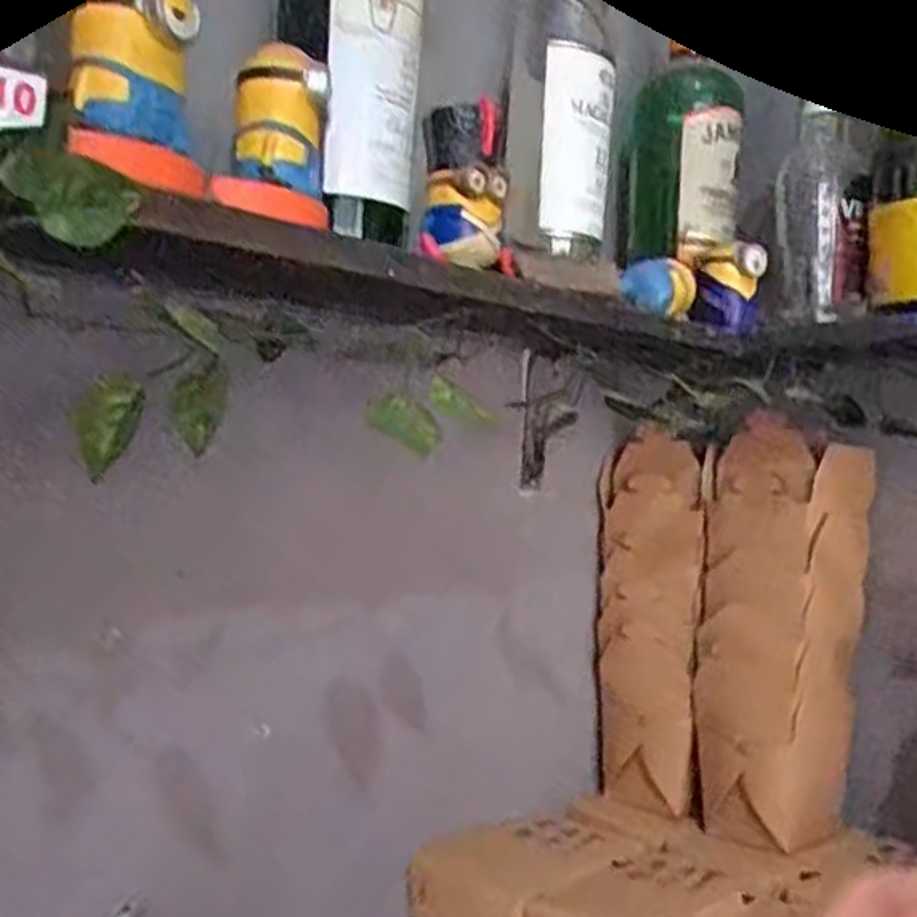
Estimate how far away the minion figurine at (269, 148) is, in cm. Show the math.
Edges: (272, 41), (272, 219)
Physical size ≈ 7.4 cm
Size in the image = 219 − 41 = 178 px
Focal length ≈ 980 px
Depth = focal length × physical size / size in the image = 980 × 7.4 / 178 = 40.7 cm
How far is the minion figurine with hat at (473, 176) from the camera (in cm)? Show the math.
Edges: (462, 101), (478, 270)
Physical size ≈ 8.7 cm
Size in the image = √((478 − 462)² + (270 − 101)²) = 170 px
Depth = focal length × physical size / size in the image = 980 × 8.7 / 170 = 50.2 cm
